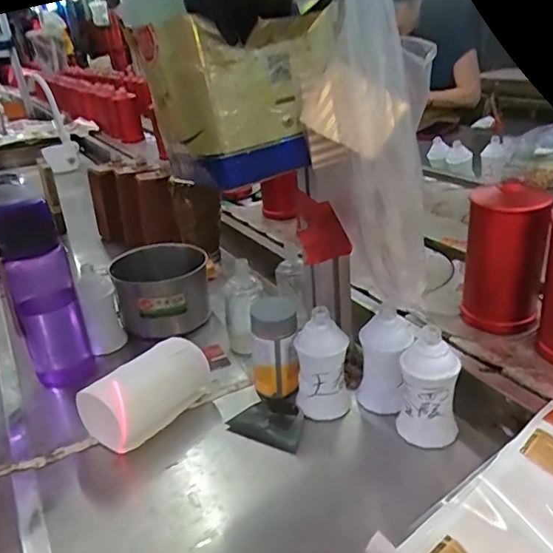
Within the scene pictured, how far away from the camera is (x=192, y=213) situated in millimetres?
882

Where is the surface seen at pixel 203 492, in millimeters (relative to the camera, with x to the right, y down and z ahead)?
(-68, 201, 484)

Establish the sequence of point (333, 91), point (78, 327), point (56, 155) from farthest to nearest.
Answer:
point (56, 155)
point (78, 327)
point (333, 91)

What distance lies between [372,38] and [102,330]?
517mm

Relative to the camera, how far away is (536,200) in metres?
0.586

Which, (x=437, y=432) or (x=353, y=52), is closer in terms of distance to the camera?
(x=353, y=52)

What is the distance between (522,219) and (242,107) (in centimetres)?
34.7

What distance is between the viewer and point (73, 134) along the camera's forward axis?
1921 millimetres

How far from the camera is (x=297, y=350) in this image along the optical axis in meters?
0.556

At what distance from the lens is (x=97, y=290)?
656 millimetres

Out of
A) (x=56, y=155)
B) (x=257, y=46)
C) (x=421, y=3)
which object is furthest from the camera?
(x=421, y=3)

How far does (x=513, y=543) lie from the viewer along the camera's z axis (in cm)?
35.5

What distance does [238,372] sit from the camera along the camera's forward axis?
25.46 inches

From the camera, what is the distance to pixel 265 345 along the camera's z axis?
0.562 m

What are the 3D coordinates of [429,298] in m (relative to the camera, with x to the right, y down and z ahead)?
(0.214, 0.031, 0.732)

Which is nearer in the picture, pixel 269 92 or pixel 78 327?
pixel 269 92

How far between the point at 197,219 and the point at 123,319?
0.237 m

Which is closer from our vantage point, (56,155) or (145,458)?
(145,458)

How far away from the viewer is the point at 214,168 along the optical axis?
0.436 meters

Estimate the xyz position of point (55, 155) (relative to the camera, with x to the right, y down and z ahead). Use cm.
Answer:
(-63.1, -34.6, 149.8)

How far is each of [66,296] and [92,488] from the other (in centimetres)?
22.1

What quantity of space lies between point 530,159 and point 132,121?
4.466ft

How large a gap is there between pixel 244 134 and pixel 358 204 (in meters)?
0.123
